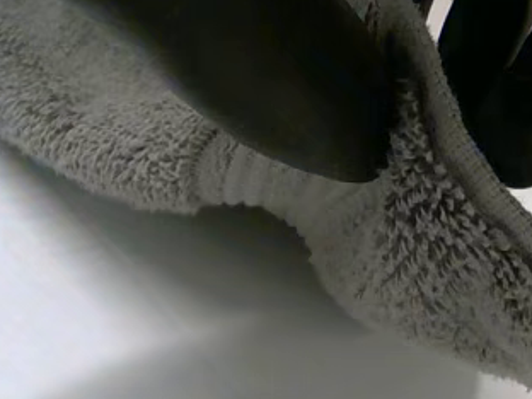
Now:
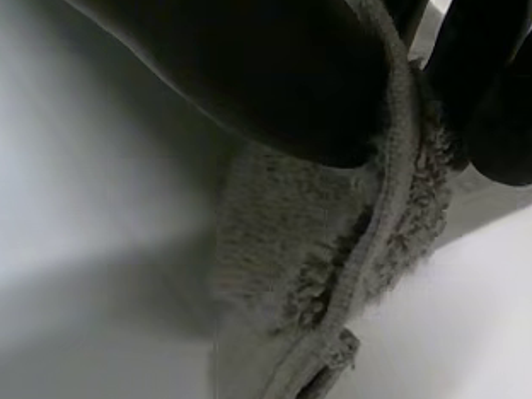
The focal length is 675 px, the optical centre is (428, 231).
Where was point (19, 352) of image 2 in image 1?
out of view
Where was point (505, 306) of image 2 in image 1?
out of view
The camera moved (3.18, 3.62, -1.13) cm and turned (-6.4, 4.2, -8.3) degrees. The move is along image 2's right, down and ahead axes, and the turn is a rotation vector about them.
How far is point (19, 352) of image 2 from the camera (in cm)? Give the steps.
Same point in image 1: out of view, so can't triangulate
Depth by eye ≈ 14.0 cm
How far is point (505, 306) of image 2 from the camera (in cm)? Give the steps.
Same point in image 1: out of view, so can't triangulate
Depth by eye ≈ 29.0 cm
